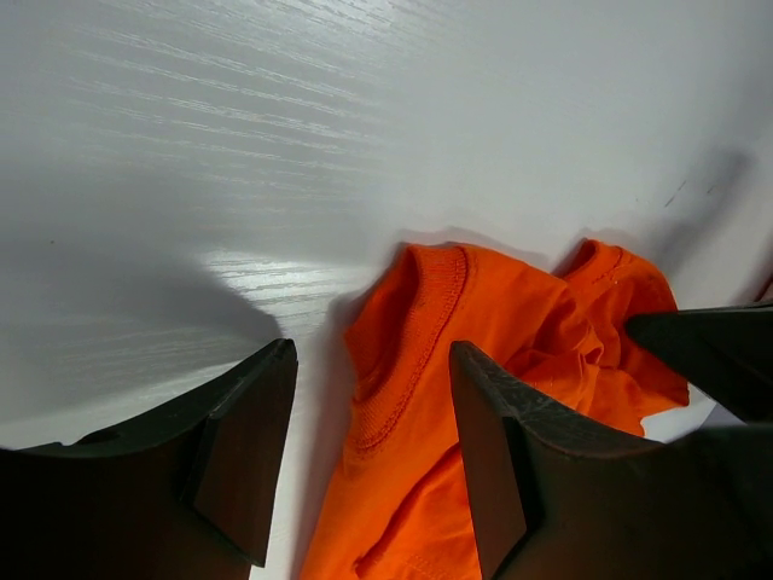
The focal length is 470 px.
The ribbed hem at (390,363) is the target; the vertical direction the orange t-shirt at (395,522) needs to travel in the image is up.
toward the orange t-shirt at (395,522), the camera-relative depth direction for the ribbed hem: farther
